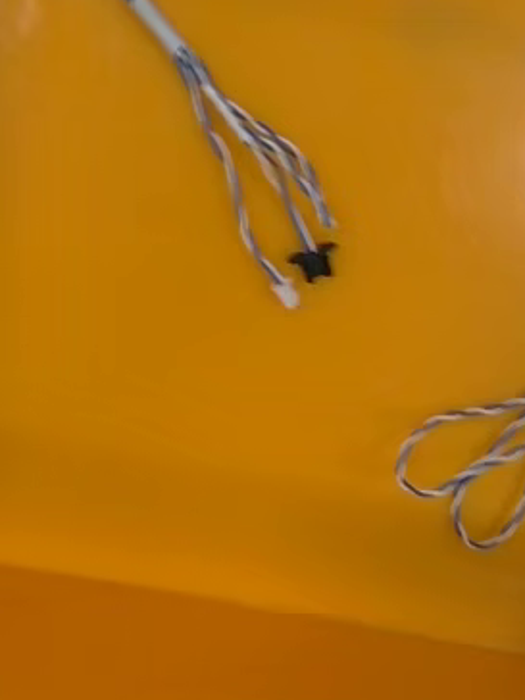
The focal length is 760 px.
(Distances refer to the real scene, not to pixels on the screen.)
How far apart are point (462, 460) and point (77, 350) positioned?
135mm

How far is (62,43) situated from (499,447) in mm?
192

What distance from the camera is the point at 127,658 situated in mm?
234

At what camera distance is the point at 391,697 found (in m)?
0.249

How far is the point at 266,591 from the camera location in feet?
0.890

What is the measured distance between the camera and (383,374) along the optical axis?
256 mm

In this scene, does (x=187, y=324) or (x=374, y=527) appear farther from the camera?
(x=374, y=527)

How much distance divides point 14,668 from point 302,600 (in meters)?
0.104

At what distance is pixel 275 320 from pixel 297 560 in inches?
3.43

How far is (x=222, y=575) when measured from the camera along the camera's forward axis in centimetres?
26.8

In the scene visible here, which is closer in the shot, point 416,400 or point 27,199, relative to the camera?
point 27,199

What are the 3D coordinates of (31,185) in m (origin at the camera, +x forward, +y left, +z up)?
(0.230, 0.071, 0.051)

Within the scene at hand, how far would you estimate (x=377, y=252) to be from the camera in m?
0.246

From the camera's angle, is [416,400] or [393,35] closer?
[393,35]

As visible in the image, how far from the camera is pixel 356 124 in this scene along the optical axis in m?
0.236

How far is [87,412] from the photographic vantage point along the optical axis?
0.249 meters

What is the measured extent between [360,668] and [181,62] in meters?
0.204

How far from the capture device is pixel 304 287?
246mm

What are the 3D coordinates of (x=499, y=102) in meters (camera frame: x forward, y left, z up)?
(0.238, -0.071, 0.075)

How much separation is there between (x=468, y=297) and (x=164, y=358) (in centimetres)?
10.0

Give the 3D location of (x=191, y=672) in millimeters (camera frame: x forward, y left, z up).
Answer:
(236, 22, -102)
